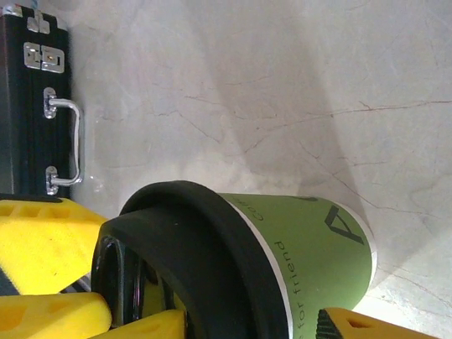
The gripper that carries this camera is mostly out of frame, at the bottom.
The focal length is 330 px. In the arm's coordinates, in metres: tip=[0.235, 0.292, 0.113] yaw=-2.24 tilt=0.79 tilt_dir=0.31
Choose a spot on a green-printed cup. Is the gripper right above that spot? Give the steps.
Green-printed cup: at (320, 252)
Going straight down, the gripper lands at: (254, 326)
Error right in the image ~ 0.000 m
Error up in the image ~ 0.015 m
Image right, in the arm's axes = (cos(yaw), sin(yaw)) = (cos(-2.24), sin(-2.24)) = (-0.620, -0.784)
Image up, in the arm's axes = (-sin(yaw), cos(yaw)) = (0.784, -0.620)
Move = error right * image right + error up * image up = 0.000 * (-0.620, -0.784) + 0.015 * (0.784, -0.620) = (0.012, -0.009) m
New position = tip + move = (0.235, 0.292) + (0.012, -0.009) = (0.247, 0.283) m
Length of the move = sqrt(0.012**2 + (-0.009)**2) = 0.015 m
Lined up (within 0.02 m)? 0.015 < 0.02, so yes
